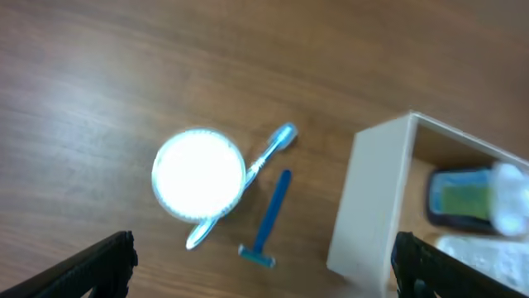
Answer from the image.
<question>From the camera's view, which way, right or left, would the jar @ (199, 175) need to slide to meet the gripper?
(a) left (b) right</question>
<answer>b</answer>
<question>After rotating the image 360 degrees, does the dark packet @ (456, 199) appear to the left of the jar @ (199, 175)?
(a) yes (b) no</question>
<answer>b</answer>
